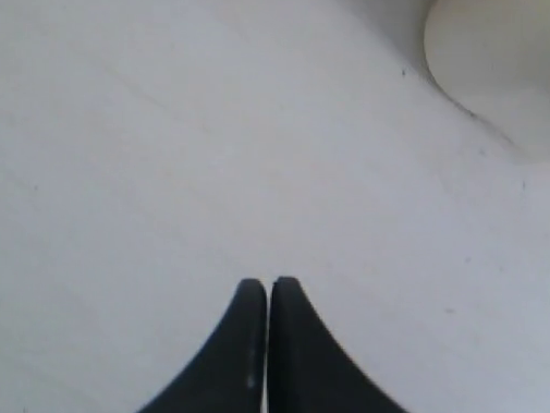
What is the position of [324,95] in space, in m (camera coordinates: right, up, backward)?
(0.029, 0.065, -0.310)

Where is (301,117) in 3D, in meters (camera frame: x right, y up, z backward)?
(0.015, 0.052, -0.308)

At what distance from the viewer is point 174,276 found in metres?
0.298

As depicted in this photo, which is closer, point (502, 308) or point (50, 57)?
point (50, 57)

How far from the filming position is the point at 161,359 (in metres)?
0.300

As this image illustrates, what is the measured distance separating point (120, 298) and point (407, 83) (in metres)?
0.207

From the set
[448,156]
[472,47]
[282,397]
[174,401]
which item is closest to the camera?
[174,401]

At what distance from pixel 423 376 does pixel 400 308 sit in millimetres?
46

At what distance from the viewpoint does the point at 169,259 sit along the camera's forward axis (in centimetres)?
29.6

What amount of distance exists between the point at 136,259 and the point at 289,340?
0.213 meters

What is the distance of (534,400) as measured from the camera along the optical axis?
36.4 centimetres

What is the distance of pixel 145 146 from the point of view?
28.8 centimetres

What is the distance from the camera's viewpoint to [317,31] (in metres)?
0.305

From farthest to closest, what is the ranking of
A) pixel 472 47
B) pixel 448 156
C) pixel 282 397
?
pixel 448 156, pixel 472 47, pixel 282 397

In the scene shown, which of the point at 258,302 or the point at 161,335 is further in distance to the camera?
the point at 161,335

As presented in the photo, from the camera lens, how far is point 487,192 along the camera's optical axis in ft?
1.122

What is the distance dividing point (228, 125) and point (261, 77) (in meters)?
0.034

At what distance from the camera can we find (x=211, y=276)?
303 millimetres

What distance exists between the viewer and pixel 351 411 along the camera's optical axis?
0.072 metres

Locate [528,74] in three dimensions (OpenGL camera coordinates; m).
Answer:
(0.112, 0.058, -0.235)

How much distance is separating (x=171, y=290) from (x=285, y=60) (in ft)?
0.472

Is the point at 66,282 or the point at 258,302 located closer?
the point at 258,302

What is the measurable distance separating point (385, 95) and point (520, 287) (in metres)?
0.154
